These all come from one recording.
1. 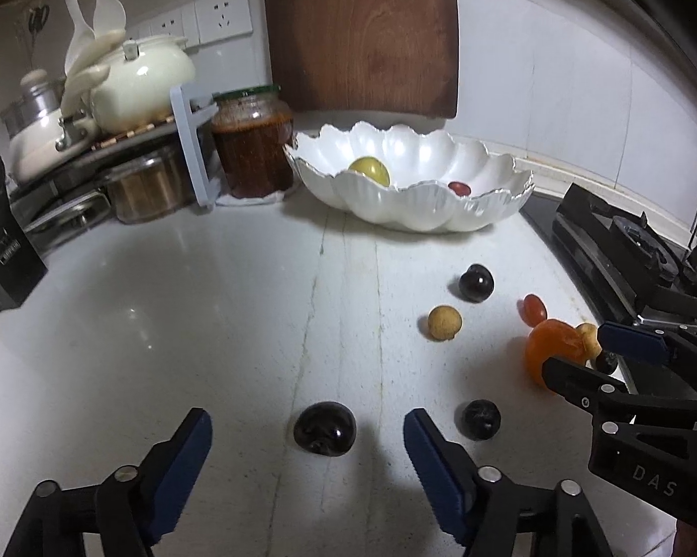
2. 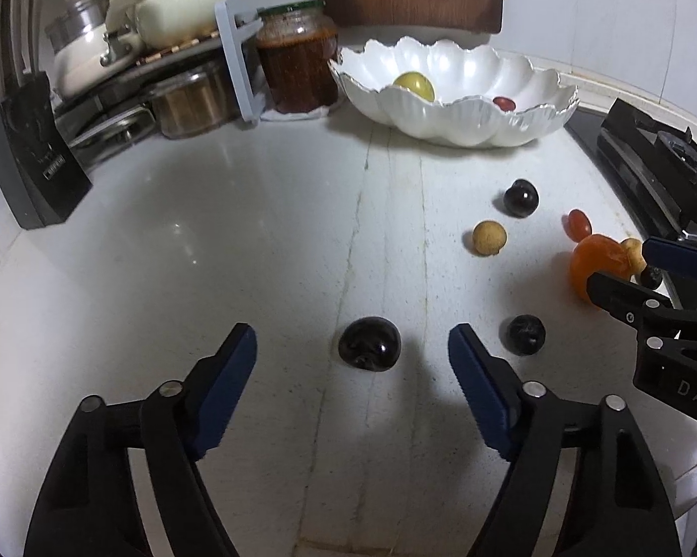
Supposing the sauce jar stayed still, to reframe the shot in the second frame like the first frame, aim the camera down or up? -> up
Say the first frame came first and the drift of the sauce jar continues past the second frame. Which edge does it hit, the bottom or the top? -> the top
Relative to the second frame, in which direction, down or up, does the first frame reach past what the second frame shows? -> up
